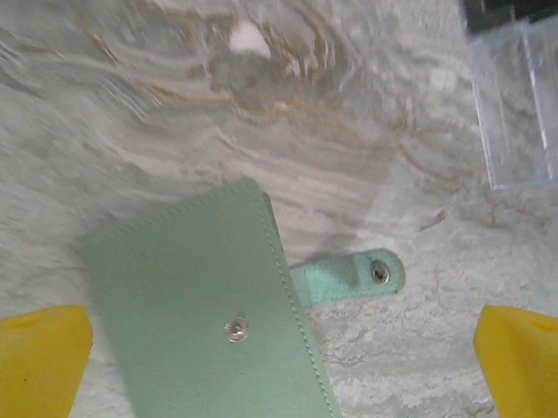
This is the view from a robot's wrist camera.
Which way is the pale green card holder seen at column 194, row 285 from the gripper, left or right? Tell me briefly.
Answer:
Left, as far as I can tell.
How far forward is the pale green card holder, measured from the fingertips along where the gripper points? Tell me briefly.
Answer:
5.4 centimetres.
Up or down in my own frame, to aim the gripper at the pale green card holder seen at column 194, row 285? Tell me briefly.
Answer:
Move the gripper down.
